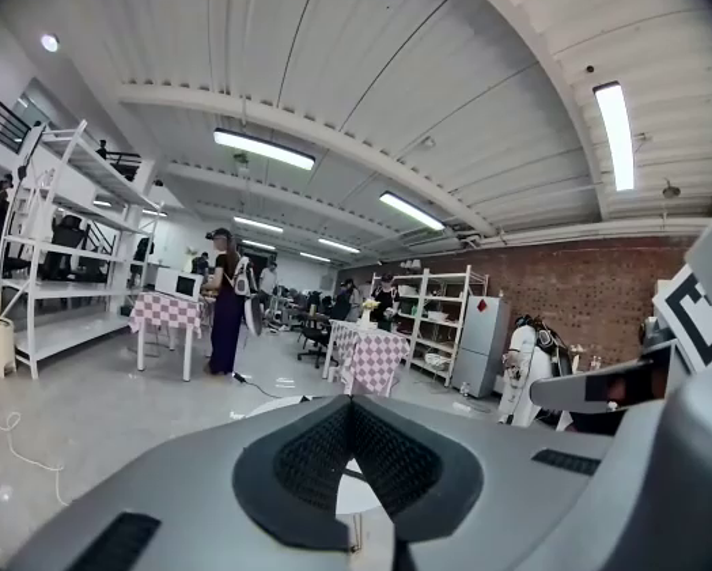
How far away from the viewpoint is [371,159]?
2208 millimetres

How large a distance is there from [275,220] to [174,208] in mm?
2678

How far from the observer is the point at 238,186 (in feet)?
10.70

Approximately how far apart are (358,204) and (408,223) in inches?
45.90

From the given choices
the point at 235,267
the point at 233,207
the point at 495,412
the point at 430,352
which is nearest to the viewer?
the point at 235,267

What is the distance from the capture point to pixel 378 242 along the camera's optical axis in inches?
205.71

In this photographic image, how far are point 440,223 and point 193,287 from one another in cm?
331.8

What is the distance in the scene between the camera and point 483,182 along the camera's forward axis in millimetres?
2362

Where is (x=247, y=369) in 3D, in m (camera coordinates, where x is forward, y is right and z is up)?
(2.177, -1.303, -1.006)

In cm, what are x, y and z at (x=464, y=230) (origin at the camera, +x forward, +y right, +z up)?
(368.1, 208.6, 107.7)

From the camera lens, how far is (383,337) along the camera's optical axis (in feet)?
6.50

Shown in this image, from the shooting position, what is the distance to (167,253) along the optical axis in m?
3.91

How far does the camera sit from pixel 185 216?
13.499 ft

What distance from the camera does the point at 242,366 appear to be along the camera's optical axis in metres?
2.21

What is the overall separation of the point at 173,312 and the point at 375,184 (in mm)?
3110

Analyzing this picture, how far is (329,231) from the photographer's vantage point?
5.22 meters

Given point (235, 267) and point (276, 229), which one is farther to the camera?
point (276, 229)

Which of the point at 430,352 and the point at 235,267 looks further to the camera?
the point at 430,352

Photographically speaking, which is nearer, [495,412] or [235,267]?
[235,267]

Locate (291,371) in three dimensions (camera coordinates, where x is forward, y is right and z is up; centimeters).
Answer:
(245.1, -83.5, -112.0)

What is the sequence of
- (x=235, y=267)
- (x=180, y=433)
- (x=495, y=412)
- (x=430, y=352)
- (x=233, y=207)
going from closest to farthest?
(x=180, y=433), (x=235, y=267), (x=495, y=412), (x=430, y=352), (x=233, y=207)

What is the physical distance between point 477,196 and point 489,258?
4.331 ft

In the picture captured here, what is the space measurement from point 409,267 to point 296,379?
3356mm
